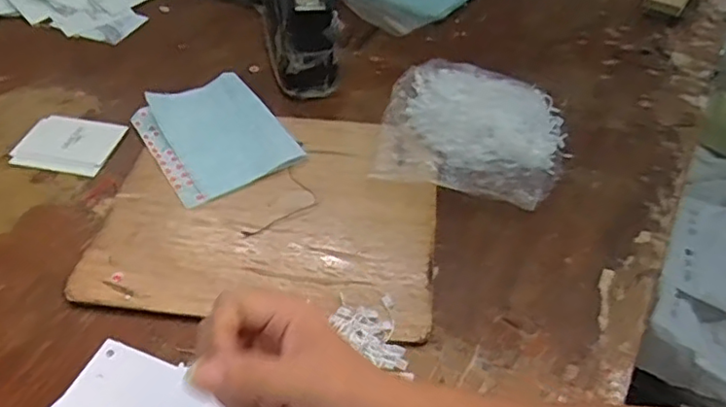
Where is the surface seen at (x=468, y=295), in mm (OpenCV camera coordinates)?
(83, 73, 489)

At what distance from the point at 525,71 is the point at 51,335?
0.551 m

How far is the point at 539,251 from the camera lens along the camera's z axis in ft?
1.714

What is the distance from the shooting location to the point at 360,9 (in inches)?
29.69

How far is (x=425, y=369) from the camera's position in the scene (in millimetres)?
444

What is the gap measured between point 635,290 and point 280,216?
0.976 ft

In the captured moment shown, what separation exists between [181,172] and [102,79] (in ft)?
0.661

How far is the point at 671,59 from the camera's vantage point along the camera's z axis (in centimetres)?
72.2

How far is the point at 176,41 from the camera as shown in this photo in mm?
731

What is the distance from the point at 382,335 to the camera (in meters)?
0.454

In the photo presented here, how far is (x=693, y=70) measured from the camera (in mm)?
711

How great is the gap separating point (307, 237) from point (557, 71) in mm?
368

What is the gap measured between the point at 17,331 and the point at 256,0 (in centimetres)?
48.7

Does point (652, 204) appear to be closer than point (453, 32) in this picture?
Yes

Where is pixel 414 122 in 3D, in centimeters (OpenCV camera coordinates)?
(5.0, -8.0, 61.0)

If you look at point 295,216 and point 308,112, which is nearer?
point 295,216

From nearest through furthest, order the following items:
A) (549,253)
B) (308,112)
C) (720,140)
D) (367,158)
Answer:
(549,253) < (367,158) < (308,112) < (720,140)

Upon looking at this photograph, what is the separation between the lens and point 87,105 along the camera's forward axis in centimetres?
64.2

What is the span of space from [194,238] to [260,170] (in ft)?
0.313

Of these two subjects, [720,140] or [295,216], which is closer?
[295,216]

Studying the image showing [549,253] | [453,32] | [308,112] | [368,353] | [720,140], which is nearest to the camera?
[368,353]

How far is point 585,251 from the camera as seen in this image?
20.67 inches

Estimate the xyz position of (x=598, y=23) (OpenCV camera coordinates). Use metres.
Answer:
(0.298, -0.228, 0.788)
